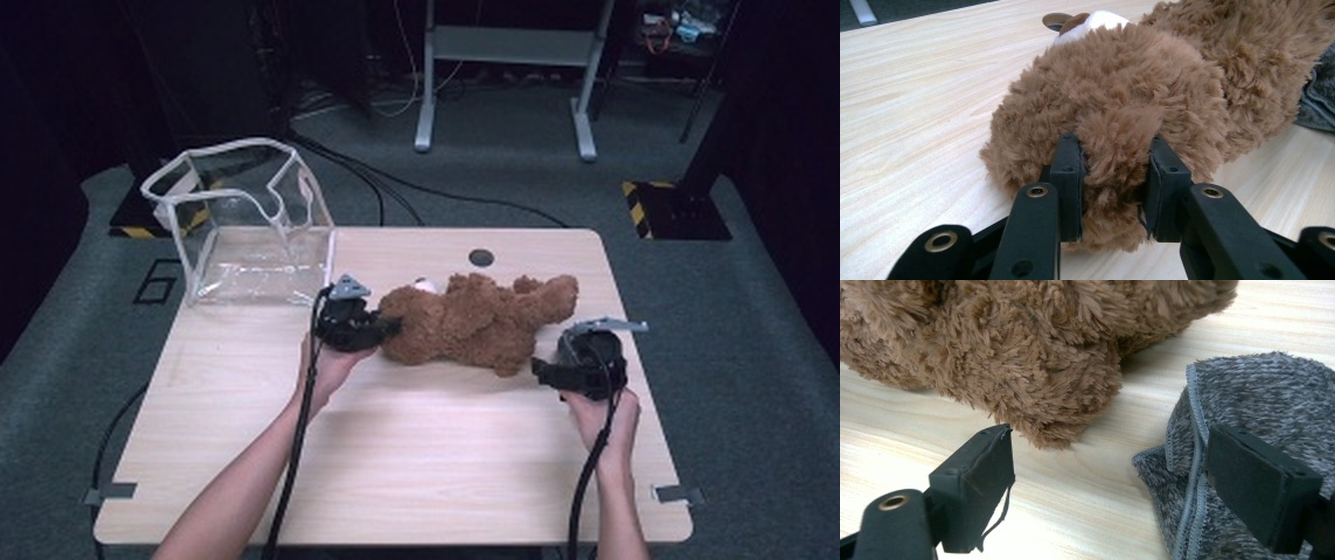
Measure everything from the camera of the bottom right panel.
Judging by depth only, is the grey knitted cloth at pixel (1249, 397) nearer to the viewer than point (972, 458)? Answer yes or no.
No.
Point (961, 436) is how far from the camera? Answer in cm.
Around 21.4cm.
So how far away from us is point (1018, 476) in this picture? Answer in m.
Around 0.191m.
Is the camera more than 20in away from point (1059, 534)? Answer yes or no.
No.
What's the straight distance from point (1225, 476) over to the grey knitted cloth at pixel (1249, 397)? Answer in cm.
Around 6.1cm.
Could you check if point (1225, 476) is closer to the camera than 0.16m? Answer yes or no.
Yes.
